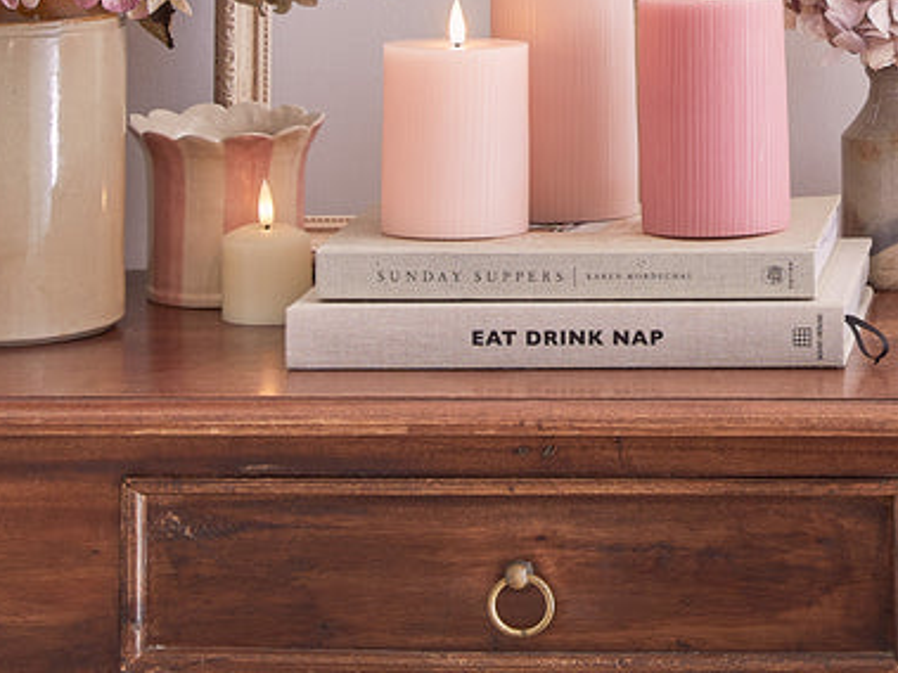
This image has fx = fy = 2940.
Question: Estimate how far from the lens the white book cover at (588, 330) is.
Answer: Approx. 1.43 m

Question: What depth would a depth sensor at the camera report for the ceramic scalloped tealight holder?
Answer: Approx. 1.58 m

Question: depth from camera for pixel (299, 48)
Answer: Approx. 1.72 m

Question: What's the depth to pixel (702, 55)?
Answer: Approx. 1.48 m

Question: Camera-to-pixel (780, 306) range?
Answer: Approx. 1.43 m

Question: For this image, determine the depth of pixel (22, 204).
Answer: Approx. 1.49 m

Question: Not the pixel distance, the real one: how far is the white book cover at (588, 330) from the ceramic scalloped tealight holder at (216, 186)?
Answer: Approx. 0.26 m

